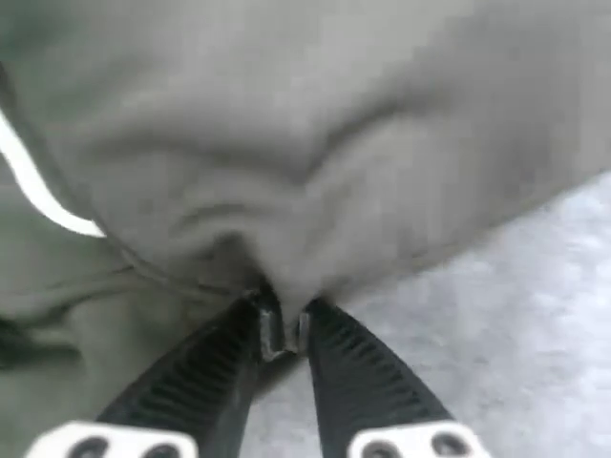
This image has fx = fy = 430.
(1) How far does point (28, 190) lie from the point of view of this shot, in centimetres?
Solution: Estimated at 11.3 centimetres.
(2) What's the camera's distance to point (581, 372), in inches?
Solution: Somewhere near 6.0 inches.
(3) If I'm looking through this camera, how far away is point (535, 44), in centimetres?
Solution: The depth is 11.9 centimetres.
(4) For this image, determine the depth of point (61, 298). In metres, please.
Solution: Looks like 0.119 metres.
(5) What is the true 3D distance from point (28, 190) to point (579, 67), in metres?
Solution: Approximately 0.154 metres.
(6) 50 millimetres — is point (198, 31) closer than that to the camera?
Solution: No
